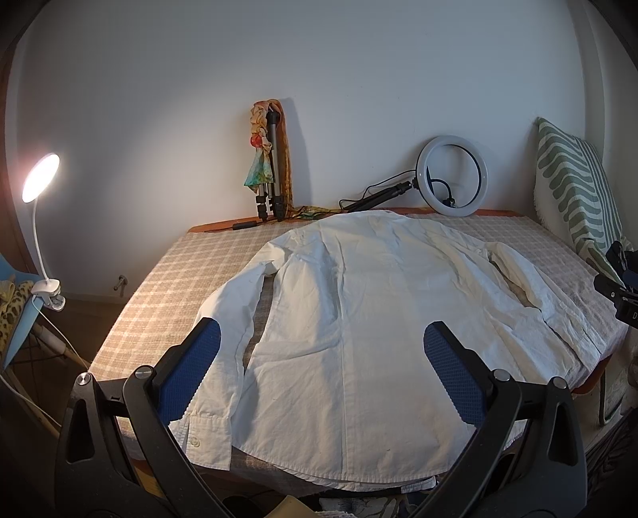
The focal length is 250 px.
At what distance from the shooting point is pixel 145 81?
479 mm

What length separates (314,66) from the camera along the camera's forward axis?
1.708 ft

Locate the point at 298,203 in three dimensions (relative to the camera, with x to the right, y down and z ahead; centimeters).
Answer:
(-5.4, -15.1, 71.7)

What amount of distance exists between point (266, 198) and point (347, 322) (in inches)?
18.37

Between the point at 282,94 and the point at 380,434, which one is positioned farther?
the point at 282,94

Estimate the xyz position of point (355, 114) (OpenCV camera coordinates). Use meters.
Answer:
(0.106, -0.381, 0.590)

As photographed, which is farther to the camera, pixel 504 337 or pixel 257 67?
pixel 257 67

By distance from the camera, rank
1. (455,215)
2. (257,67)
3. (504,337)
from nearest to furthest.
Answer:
(504,337) → (257,67) → (455,215)

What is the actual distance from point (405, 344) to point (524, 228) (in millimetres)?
663

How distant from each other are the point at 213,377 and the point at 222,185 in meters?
0.578

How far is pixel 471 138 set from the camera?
0.603m

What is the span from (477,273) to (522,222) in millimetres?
483

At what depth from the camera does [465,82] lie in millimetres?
505

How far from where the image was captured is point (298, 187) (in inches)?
27.29

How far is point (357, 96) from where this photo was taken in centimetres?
56.3

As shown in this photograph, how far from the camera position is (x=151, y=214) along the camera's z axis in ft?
2.302

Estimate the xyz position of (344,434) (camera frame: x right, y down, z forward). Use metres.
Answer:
(0.027, 0.180, 0.194)

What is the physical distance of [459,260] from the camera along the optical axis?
0.430 m

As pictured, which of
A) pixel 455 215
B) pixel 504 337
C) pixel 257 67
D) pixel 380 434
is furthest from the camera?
pixel 455 215

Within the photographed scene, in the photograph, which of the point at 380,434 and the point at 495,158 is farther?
the point at 495,158

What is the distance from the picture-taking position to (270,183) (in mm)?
638

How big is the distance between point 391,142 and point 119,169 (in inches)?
35.56

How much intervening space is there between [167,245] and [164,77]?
1.907 feet
